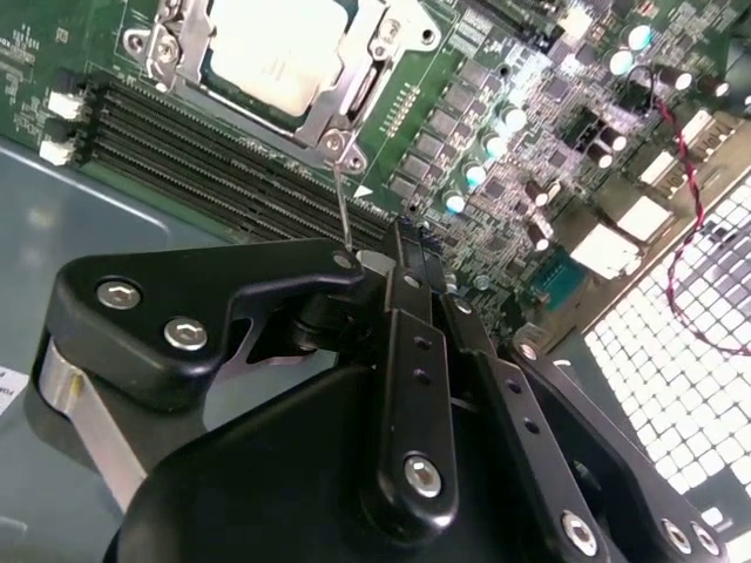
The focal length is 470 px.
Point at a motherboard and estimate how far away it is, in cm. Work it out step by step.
Pixel: (496, 123)
Opposite edges: (49, 163), (702, 163)
Size in pixels = 702 − 49 = 653 px
Real size ≈ 25.4 cm
Depth = focal length × real size / size in pixels = 470 × 25.4 / 653 = 18.3 cm
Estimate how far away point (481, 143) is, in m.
0.191
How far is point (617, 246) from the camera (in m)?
0.183
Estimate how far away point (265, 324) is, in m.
0.107
